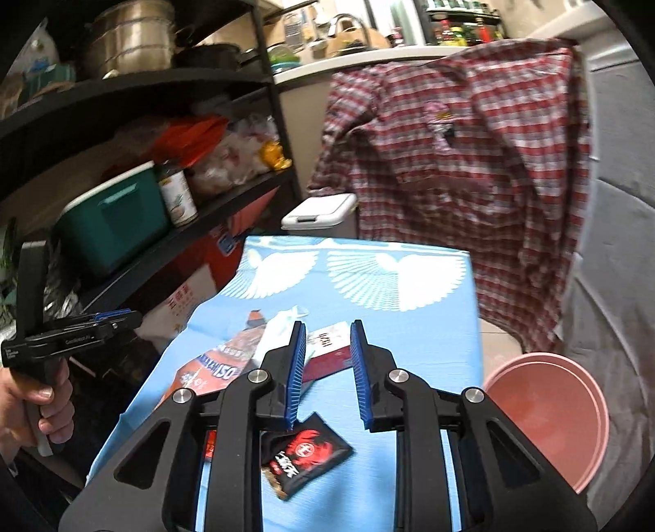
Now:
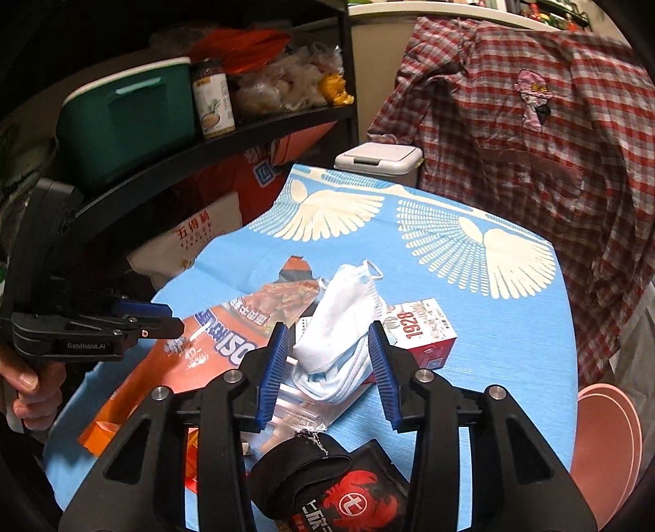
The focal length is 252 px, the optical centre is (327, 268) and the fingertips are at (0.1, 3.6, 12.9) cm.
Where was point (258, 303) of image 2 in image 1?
[235, 344]
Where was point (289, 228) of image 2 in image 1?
[251, 290]
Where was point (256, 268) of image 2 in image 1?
[230, 322]
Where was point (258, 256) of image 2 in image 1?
[231, 314]
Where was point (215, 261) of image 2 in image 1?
[200, 321]
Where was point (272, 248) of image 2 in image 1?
[240, 306]
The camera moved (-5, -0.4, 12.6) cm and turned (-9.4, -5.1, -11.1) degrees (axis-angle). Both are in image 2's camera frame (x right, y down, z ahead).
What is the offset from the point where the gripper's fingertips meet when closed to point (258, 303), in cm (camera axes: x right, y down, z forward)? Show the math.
Match in image 1: (235, 344)
Lens distortion: too large to triangulate
Depth by eye ~ 22.0 cm
Right of the camera ~ -6.3 cm
Down from the camera ~ 3.1 cm
Offset = (right, down, depth) - fingertips = (-6.3, 3.1, 22.0) - (0.1, 3.6, 12.9) = (-6.4, -0.5, 9.1) cm
Between the fingers? no
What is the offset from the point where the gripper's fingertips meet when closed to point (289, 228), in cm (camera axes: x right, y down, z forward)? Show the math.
Match in image 1: (251, 290)
Lens distortion: too large to triangulate
Depth by eye ~ 37.1 cm
Right of the camera ~ -5.7 cm
Down from the camera ~ -6.0 cm
Offset = (right, down, depth) - fingertips = (-5.7, -6.0, 37.1) - (0.1, 3.6, 12.9) = (-5.8, -9.6, 24.2) cm
Between the fingers? no
